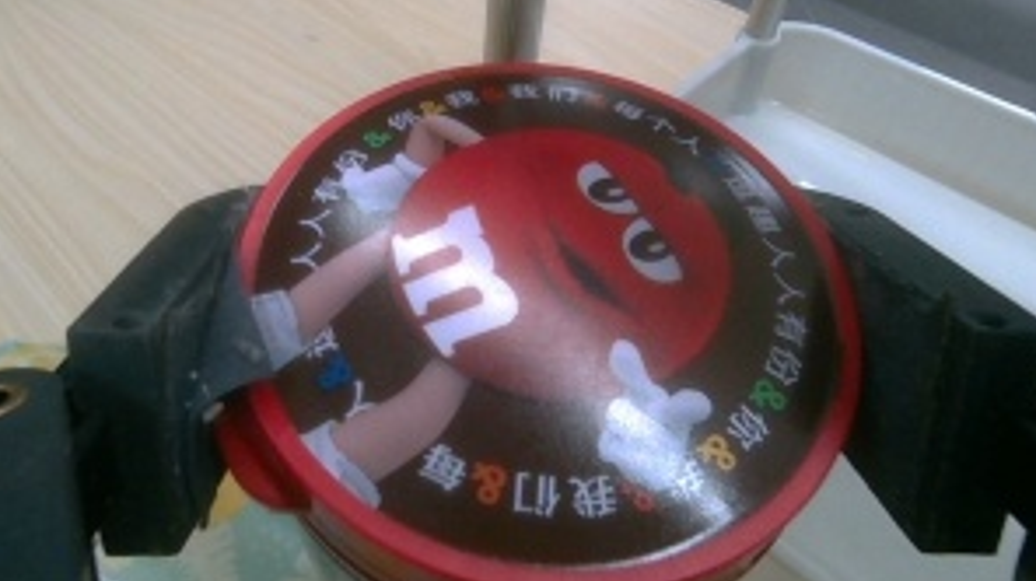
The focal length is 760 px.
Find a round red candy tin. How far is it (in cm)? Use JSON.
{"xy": [547, 418], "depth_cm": 7.0}
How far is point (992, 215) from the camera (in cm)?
29.2
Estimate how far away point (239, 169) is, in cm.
34.7
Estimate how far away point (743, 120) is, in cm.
32.4
